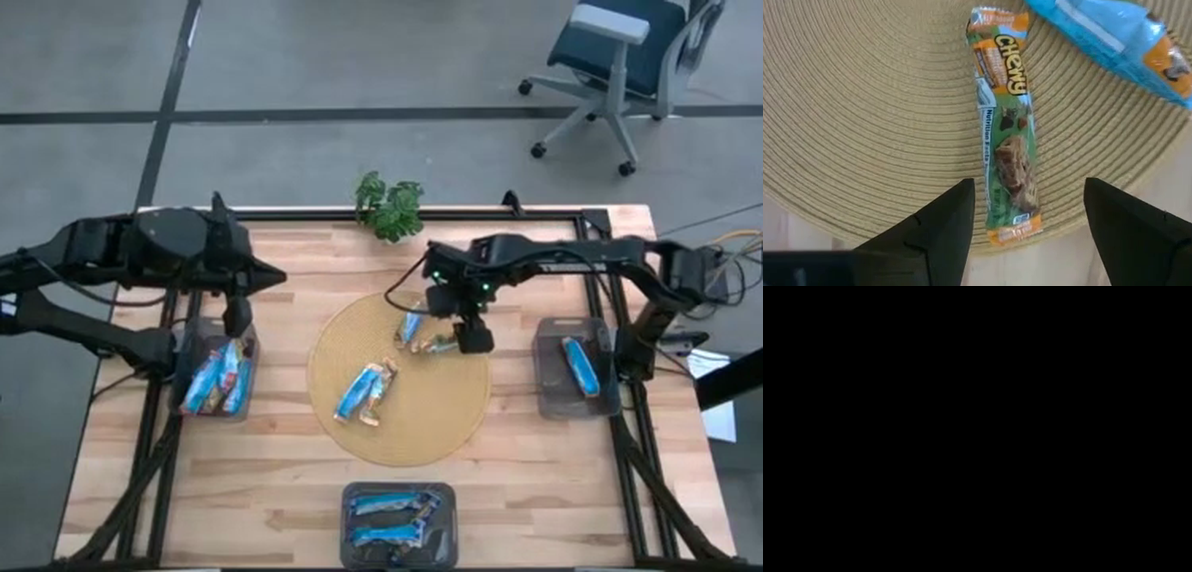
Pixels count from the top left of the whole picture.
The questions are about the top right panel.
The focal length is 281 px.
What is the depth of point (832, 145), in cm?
18.1
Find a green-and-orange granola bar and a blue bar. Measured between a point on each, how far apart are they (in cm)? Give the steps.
Green-and-orange granola bar: at (1006, 134), depth ≈ 15.3 cm
Blue bar: at (1114, 44), depth ≈ 14.1 cm
Gap in the image plane ≈ 7.1 cm
Depth gap = 15.3 − 14.1 = 1.2 cm
Straight-line distance = √(gap in the image plane² + depth gap²) = √(7.1² + 1.2²) = 7.2 cm
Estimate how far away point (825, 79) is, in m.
0.175
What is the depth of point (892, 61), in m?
0.172
